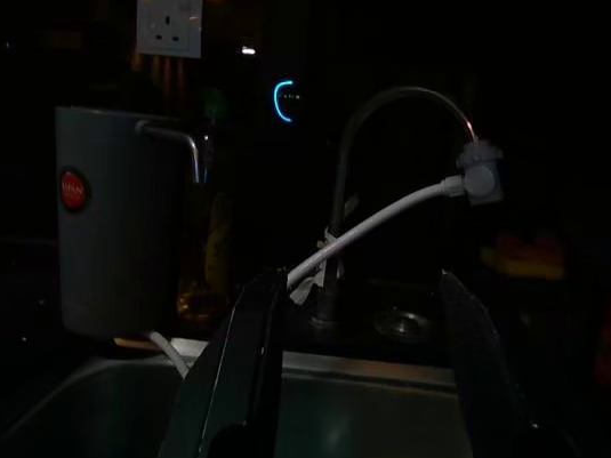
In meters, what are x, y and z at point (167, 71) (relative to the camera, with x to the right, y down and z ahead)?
(-0.174, -0.199, 0.586)

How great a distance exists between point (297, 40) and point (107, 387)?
0.447m

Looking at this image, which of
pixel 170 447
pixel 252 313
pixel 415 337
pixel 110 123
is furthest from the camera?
pixel 415 337

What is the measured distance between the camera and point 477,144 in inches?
17.02

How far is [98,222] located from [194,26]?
10.64 inches

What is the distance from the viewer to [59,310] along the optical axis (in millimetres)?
555

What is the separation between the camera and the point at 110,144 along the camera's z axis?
45.2cm

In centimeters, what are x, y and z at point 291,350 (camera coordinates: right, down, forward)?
(-1.5, 13.7, 53.7)

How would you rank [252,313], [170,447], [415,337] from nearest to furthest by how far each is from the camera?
1. [170,447]
2. [252,313]
3. [415,337]

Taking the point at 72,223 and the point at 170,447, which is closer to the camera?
the point at 170,447

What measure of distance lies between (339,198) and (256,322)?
0.462 m

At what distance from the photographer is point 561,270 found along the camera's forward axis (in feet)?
1.690

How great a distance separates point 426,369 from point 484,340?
47.3 cm

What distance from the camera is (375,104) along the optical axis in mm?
495

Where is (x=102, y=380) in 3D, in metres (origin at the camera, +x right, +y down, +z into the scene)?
(-0.211, 0.157, 0.497)

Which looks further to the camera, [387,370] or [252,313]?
[387,370]

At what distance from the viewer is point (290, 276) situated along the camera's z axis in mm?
440

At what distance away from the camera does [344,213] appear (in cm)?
56.0

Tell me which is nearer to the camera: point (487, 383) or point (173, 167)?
point (487, 383)

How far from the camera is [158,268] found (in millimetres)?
519

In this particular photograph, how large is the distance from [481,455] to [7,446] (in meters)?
0.443

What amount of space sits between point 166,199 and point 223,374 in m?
0.451

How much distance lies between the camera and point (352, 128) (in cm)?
51.4
